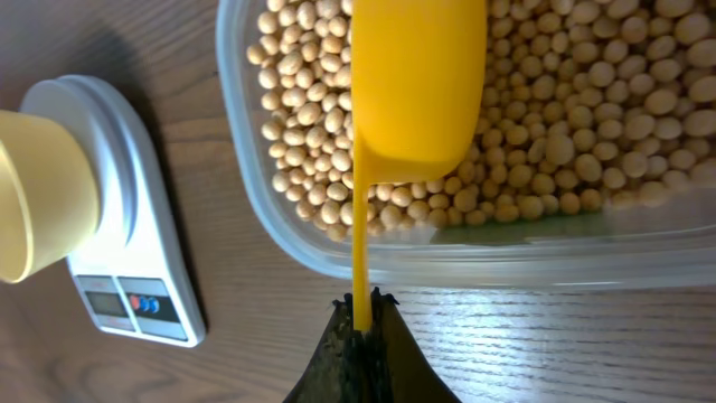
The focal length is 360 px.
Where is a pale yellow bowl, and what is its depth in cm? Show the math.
Pixel: (48, 185)
Endpoints: (49, 120), (49, 264)
Size in the image = 264 − 120 = 144 px
Physical size ≈ 9.6 cm
Distance from the camera = focal length × physical size / size in the image = 360 × 9.6 / 144 = 24.0 cm
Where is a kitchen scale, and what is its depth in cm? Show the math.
Pixel: (128, 270)
Endpoints: (70, 75), (152, 340)
Size in the image = √((152 − 70)² + (340 − 75)²) = 277 px
Physical size ≈ 21.6 cm
Distance from the camera = focal length × physical size / size in the image = 360 × 21.6 / 277 = 28.1 cm
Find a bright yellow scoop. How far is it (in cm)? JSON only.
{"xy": [418, 37], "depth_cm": 8.2}
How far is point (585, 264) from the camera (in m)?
0.088
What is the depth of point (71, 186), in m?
0.231
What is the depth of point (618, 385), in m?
0.153
